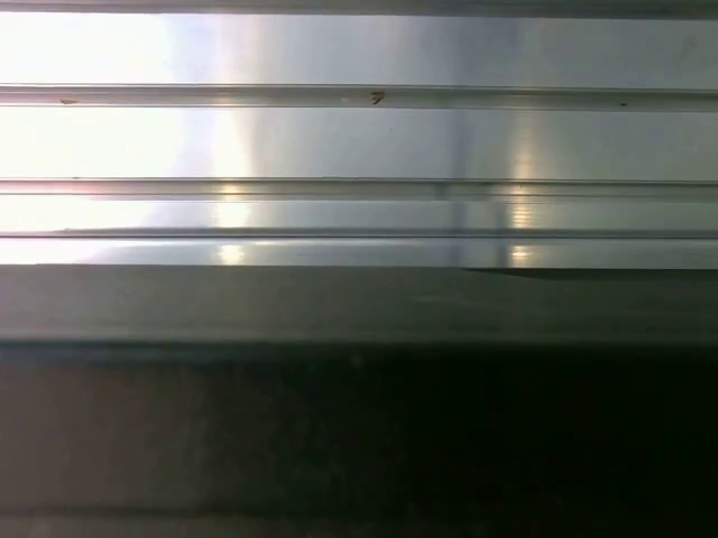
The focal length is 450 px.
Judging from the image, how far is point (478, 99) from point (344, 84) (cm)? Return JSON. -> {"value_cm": 6.0}
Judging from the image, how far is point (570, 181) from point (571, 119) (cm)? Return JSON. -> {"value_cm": 2.8}
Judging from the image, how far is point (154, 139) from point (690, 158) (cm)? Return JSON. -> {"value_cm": 24.6}
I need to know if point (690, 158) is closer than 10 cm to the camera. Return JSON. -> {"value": false}
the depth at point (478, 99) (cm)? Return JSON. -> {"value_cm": 19.8}
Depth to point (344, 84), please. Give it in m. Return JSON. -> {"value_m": 0.195}
